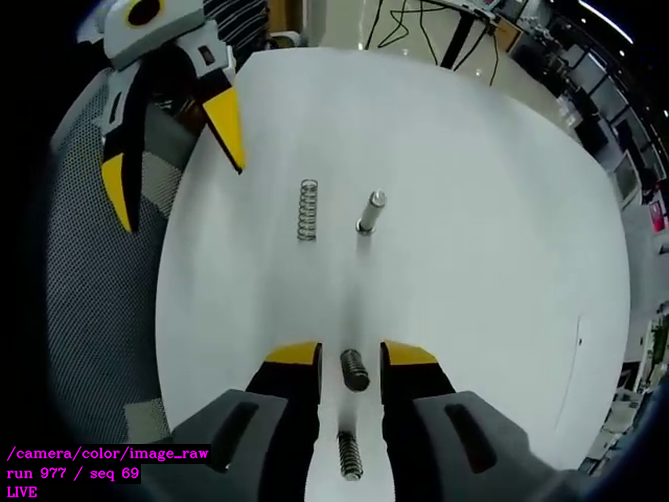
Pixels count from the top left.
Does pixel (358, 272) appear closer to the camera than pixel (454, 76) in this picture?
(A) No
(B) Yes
B
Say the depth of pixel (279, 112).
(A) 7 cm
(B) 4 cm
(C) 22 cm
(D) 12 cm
C
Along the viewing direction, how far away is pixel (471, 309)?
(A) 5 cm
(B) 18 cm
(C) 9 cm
B
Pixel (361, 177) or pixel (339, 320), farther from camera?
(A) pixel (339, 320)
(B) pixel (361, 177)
B
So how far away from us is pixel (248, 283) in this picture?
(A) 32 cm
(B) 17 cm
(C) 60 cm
B
